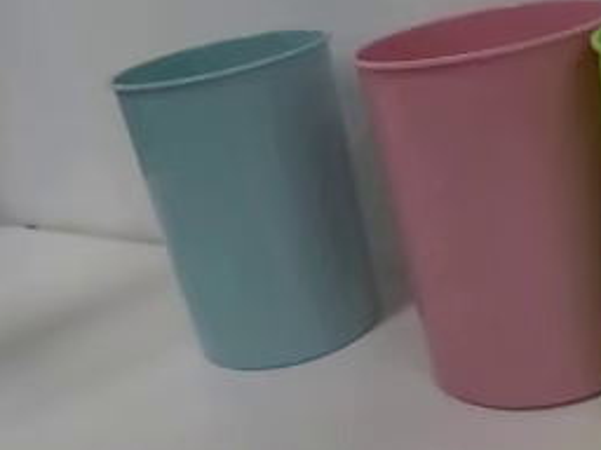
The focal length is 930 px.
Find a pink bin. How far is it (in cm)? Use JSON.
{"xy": [498, 165], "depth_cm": 48.0}
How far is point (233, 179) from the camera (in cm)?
60.1
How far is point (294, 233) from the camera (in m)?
0.633
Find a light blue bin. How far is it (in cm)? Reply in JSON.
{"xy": [247, 176], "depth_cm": 60.2}
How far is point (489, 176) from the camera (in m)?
0.485
